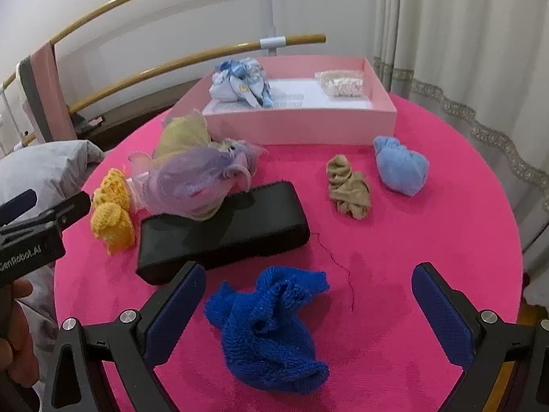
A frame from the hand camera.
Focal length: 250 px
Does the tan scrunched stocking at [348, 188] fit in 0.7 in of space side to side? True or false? False.
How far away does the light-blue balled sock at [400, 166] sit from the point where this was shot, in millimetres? Roughly 211 mm.
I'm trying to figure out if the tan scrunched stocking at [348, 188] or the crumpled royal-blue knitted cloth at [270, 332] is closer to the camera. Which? The crumpled royal-blue knitted cloth.
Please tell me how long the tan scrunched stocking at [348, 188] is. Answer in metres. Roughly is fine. Roughly 0.05 m.
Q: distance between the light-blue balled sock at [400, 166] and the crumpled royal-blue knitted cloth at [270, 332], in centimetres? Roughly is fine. Roughly 17 cm.
